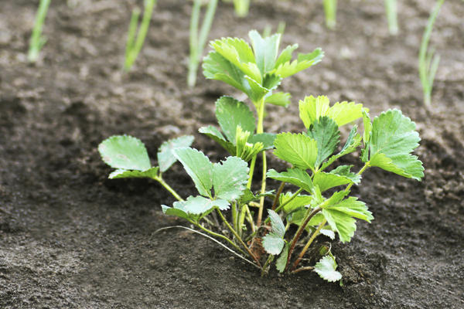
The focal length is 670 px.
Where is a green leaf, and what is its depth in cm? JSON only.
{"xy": [395, 144], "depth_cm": 49.3}
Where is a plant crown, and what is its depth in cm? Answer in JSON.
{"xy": [296, 149], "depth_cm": 48.6}
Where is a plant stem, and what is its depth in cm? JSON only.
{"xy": [238, 237], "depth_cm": 53.0}
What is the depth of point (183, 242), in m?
0.57
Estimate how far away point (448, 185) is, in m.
0.62
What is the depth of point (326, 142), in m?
0.49
